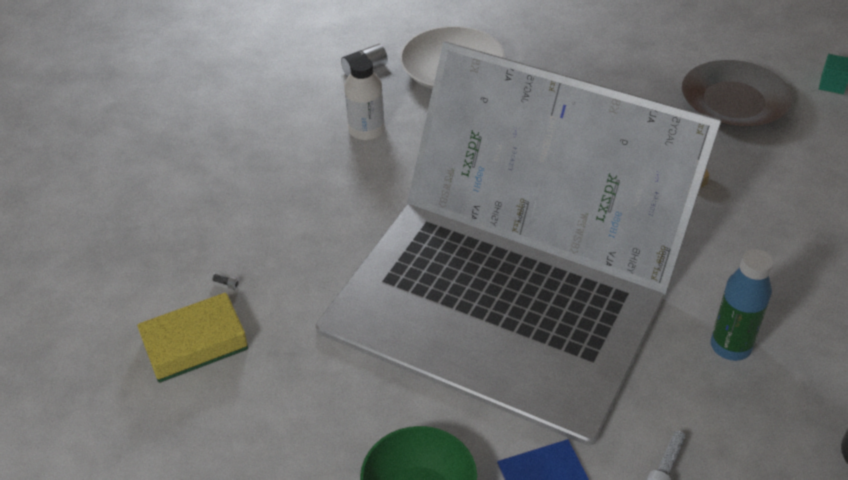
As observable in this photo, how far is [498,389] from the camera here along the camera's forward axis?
1074 millimetres

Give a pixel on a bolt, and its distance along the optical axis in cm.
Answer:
(227, 281), 119.2 cm

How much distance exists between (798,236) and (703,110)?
0.242m

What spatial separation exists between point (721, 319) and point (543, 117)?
0.305m

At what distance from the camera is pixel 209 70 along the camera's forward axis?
1503 mm

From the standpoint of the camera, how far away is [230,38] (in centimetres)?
155.9

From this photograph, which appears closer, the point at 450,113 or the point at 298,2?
the point at 450,113

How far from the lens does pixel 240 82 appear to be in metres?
1.480

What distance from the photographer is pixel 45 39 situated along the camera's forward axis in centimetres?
156.9

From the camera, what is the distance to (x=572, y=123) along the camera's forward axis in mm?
1166

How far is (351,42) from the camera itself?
5.065 ft

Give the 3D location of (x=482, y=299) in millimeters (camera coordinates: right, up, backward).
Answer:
(67, -68, -1161)

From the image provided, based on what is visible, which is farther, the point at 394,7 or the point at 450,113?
the point at 394,7

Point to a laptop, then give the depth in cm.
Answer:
[529, 241], 121.8 cm

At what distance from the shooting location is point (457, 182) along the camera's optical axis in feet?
4.072

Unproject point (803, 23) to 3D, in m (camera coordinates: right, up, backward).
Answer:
(0.581, 0.331, -1.551)

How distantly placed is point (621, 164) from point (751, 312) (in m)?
0.223

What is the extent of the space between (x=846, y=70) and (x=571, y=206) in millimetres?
507

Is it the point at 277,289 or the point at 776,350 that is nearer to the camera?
the point at 776,350
